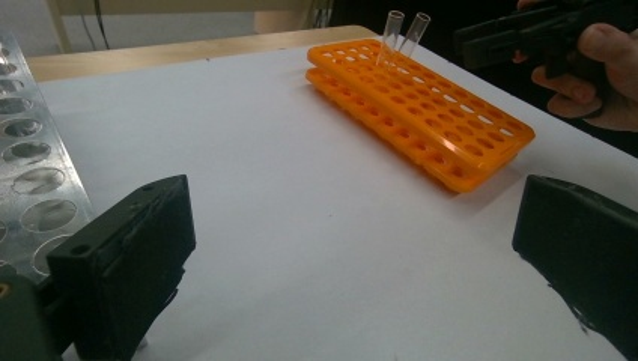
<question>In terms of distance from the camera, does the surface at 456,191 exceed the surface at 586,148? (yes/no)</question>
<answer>no</answer>
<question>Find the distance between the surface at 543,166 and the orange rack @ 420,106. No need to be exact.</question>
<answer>around 18 cm</answer>
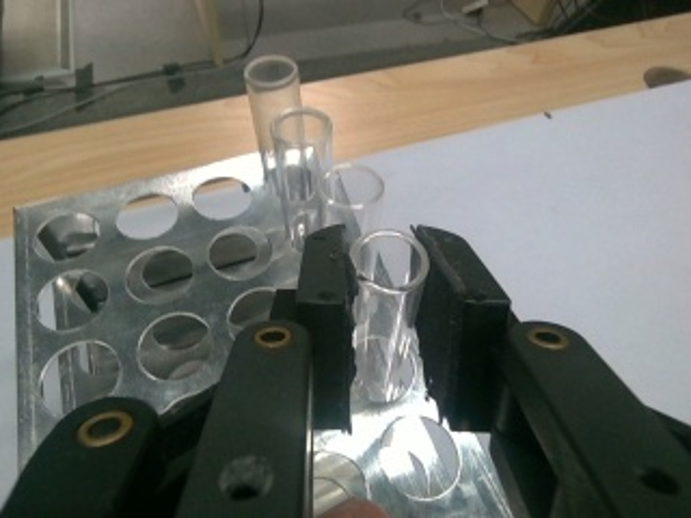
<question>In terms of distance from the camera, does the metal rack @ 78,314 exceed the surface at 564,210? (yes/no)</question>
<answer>no</answer>
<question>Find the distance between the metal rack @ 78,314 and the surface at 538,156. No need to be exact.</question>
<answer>around 26 cm</answer>
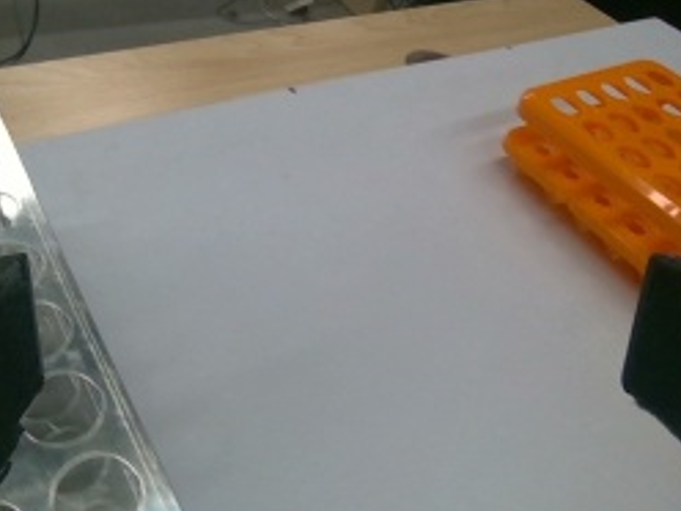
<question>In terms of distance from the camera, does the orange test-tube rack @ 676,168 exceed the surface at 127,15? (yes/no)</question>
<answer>no</answer>
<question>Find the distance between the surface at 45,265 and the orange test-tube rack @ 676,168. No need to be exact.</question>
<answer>around 30 cm</answer>
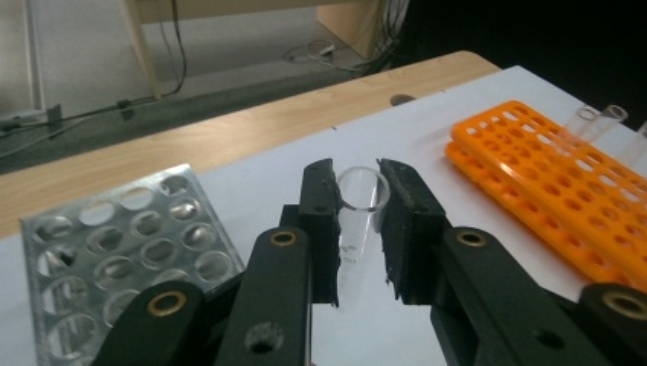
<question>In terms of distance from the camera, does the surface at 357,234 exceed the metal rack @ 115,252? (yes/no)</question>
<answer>no</answer>
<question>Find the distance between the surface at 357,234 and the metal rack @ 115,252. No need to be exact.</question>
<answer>around 16 cm</answer>
